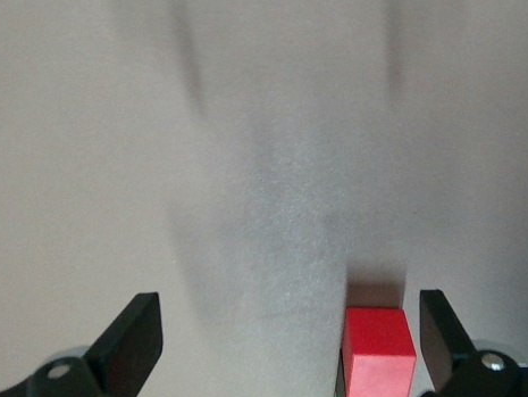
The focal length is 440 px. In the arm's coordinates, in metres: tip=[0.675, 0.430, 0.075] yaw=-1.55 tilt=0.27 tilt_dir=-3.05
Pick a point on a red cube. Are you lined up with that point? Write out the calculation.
Red cube: pixel (378, 350)
Spot straight below the gripper: (294, 198)
Offset right in the picture ~ 0.042 m
Offset up in the picture ~ -0.073 m
Picture right, in the arm's axes = (cos(yaw), sin(yaw)) = (cos(-1.55), sin(-1.55)) = (0.021, -1.000)
Picture up, in the arm's axes = (-sin(yaw), cos(yaw)) = (1.000, 0.021)
Move = offset right * picture right + offset up * picture up = 0.042 * (0.021, -1.000) + (-0.073) * (1.000, 0.021) = (-0.072, -0.044) m
Target = tip + move = (0.675, 0.430) + (-0.072, -0.044) = (0.603, 0.386) m
Distance to move = sqrt((-0.072)**2 + (-0.044)**2) = 0.084 m
Lined up (within 0.02 m)? 0.084 >= 0.02, so no
